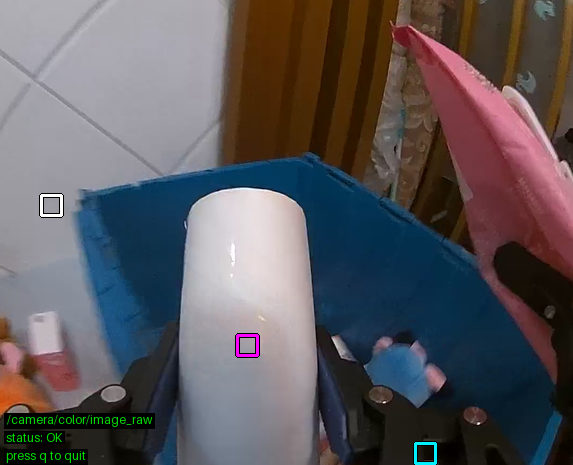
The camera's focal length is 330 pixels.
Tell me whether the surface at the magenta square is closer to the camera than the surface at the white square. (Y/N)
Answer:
Y
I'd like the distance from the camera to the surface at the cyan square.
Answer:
2.5 inches
